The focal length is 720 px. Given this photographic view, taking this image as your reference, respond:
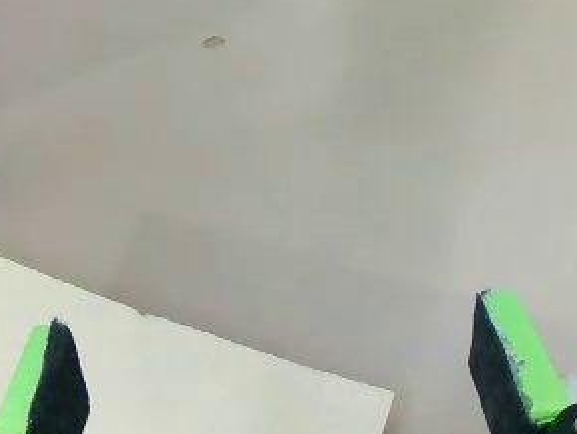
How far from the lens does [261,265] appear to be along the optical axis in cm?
50.3

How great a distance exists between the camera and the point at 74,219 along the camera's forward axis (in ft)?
1.772

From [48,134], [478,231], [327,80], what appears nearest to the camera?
[478,231]

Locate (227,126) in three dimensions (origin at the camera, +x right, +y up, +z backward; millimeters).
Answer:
(-45, 67, -531)

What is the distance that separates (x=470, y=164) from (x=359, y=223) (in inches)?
3.45

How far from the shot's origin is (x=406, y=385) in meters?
0.465

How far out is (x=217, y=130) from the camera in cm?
53.2

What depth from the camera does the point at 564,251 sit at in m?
0.462

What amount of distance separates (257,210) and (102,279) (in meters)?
0.128

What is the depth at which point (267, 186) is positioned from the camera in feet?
1.688

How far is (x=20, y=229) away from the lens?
548 mm

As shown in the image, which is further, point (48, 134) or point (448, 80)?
point (48, 134)

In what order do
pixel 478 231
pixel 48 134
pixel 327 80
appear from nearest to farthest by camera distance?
pixel 478 231 < pixel 327 80 < pixel 48 134

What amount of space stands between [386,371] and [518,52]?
0.243 m

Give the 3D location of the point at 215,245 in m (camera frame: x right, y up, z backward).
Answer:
(-0.051, -0.021, -0.513)

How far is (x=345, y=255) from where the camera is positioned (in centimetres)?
49.3

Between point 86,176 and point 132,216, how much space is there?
0.053 metres

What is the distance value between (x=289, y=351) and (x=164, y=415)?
0.128 m

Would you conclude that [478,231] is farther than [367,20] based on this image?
No

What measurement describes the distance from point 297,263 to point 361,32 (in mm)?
179

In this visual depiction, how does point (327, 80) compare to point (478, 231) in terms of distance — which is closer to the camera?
point (478, 231)

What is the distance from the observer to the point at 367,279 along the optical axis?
1.593 ft

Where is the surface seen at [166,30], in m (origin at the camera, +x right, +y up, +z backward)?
(-0.098, 0.149, -0.560)
